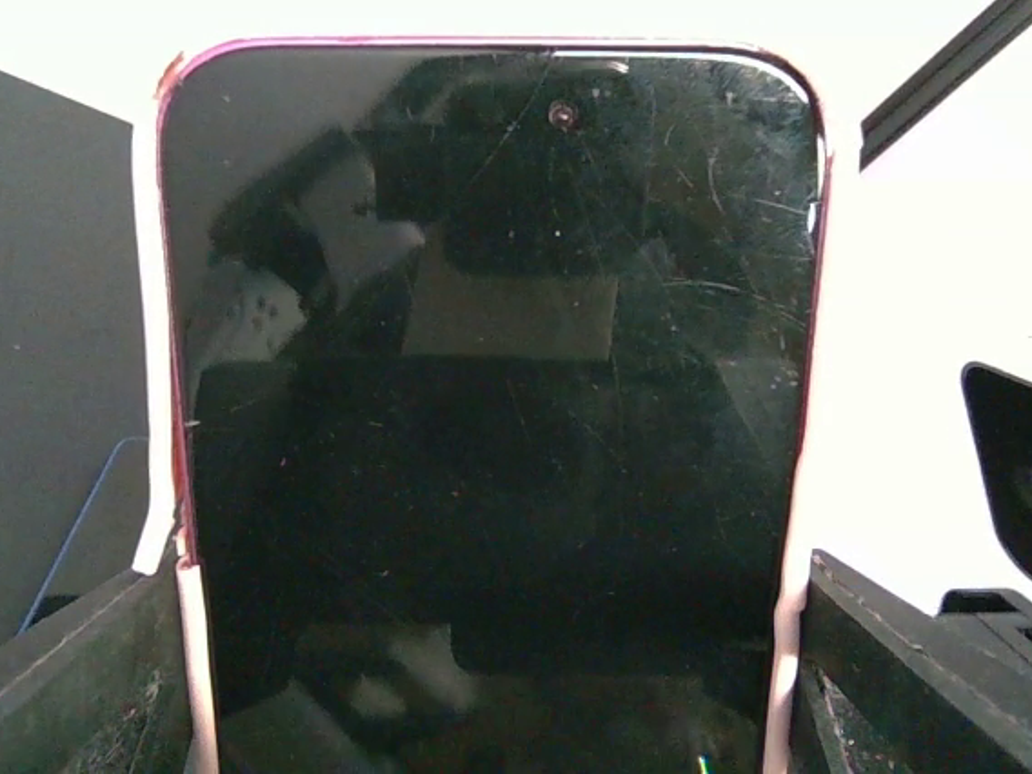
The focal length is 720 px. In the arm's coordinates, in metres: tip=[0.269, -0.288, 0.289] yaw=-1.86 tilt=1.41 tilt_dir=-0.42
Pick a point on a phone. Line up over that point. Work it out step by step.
Phone: pixel (480, 291)
Where the gripper would land: (489, 590)
Error right in the image ~ -0.026 m
Error up in the image ~ 0.012 m
Image right, in the arm's axes = (cos(yaw), sin(yaw)) = (cos(-1.86), sin(-1.86)) = (-0.285, -0.958)
Image up, in the arm's axes = (-sin(yaw), cos(yaw)) = (0.958, -0.285)
Move = error right * image right + error up * image up = -0.026 * (-0.285, -0.958) + 0.012 * (0.958, -0.285) = (0.019, 0.021) m
New position = tip + move = (0.269, -0.288) + (0.019, 0.021) = (0.288, -0.267) m
Distance to move = sqrt(0.019**2 + 0.021**2) = 0.028 m
Lined up before moving (within 0.02 m)? 0.028 >= 0.02, so no
